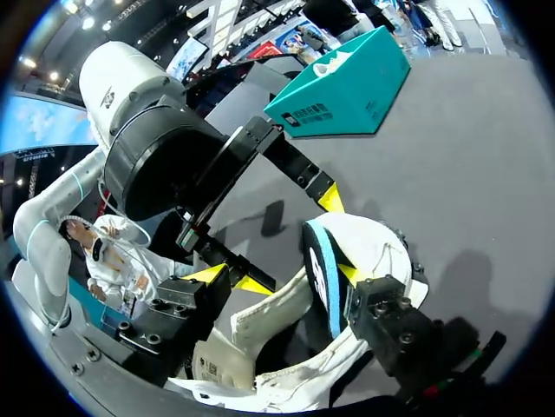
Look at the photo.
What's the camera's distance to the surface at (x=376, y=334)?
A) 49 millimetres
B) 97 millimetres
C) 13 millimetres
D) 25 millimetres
A
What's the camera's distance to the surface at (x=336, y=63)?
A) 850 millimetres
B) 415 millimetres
B
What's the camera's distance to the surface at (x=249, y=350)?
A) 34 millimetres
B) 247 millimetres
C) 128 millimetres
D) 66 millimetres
C
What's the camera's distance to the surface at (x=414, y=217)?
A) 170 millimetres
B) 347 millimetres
A
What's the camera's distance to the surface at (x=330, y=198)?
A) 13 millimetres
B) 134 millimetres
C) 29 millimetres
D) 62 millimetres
B
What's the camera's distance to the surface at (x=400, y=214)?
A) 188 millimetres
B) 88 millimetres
A
